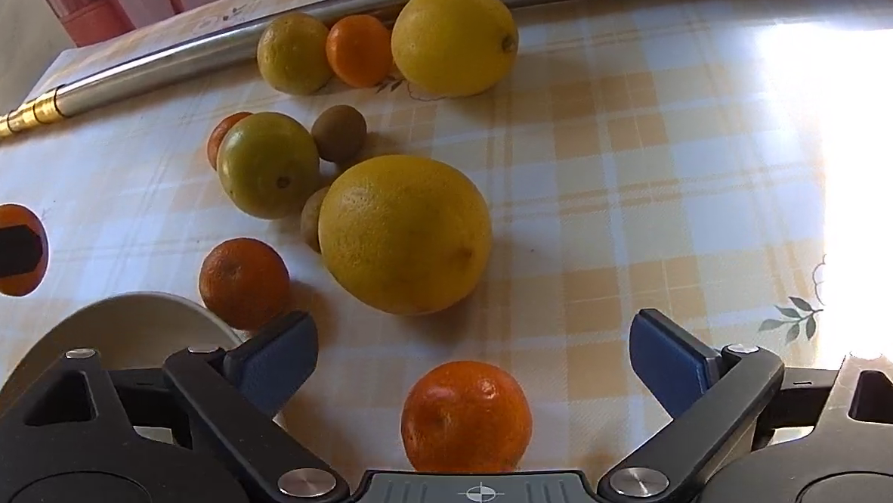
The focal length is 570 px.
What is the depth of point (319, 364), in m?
0.23
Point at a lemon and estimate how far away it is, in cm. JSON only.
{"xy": [406, 228], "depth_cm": 19.9}
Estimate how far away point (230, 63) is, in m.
0.40
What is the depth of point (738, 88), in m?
0.27
